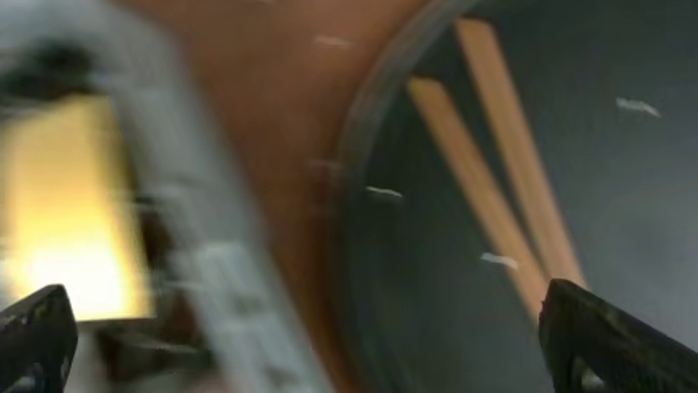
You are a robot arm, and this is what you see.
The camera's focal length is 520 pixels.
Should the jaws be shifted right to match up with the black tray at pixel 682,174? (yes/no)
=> yes
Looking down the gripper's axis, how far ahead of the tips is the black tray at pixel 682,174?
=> around 18.0 cm
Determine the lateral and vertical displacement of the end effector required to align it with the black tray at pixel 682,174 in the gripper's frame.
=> 21.1 cm to the right, 7.9 cm down
